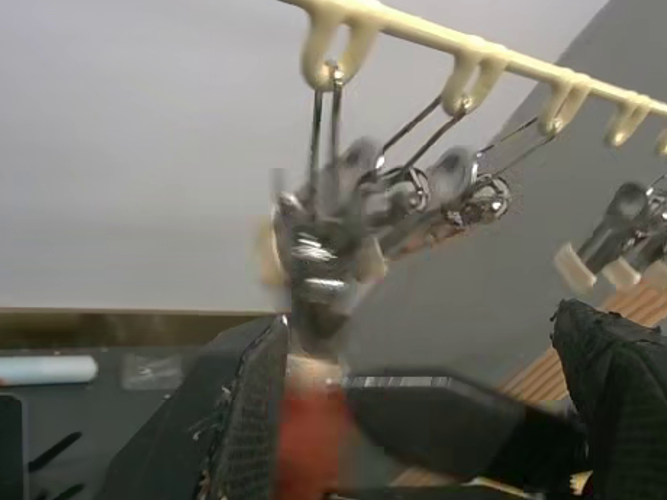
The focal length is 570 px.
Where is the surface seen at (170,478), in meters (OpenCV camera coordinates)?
(-0.017, 0.024, 0.061)

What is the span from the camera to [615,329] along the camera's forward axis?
0.275ft

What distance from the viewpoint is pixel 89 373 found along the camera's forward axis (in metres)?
0.969

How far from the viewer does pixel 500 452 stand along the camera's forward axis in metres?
0.126

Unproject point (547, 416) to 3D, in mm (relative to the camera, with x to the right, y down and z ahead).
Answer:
(49, 38, 124)

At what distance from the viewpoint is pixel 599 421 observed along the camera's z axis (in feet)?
0.264

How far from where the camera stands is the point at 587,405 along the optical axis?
0.085 m

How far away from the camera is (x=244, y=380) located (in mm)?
76

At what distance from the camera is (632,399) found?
0.072 metres

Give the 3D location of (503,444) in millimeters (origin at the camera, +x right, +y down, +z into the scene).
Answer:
(39, 45, 126)

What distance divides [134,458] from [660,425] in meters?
0.062

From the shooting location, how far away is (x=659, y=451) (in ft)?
0.212

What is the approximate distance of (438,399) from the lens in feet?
0.407
